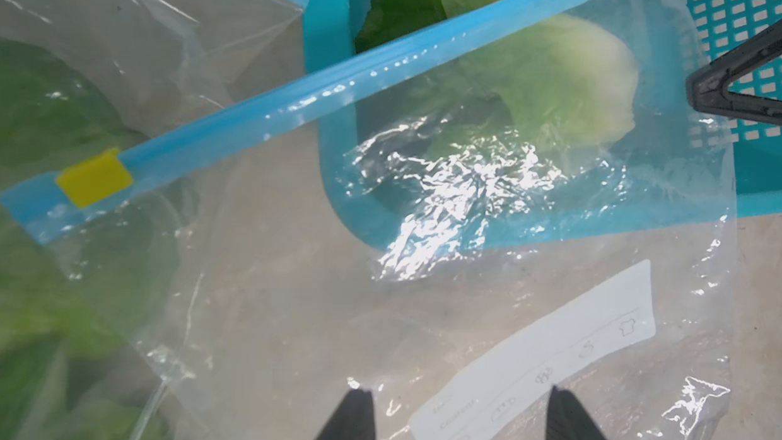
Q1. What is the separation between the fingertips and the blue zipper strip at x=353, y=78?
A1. 91 millimeters

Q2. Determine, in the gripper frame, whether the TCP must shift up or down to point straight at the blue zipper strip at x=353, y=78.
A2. up

